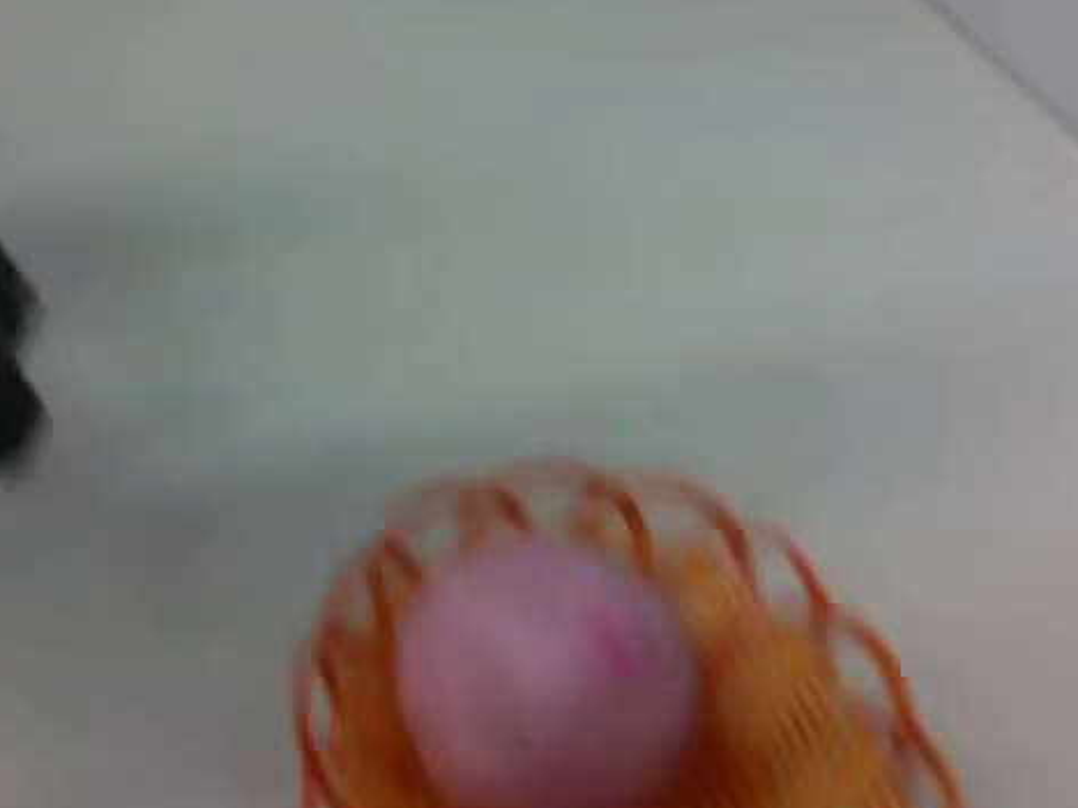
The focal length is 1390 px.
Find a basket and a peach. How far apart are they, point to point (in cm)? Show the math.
Basket: at (821, 758), depth ≈ 29.6 cm
Peach: at (547, 691), depth ≈ 27.3 cm
Offset in the image plane ≈ 6.3 cm
Depth offset = 29.6 − 27.3 = 2.3 cm
Distance = √(offset in the image plane² + depth offset²) = √(6.3² + 2.3²) = 6.7 cm
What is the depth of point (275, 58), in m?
0.550
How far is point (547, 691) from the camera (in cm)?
27.3
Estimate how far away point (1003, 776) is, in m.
0.322
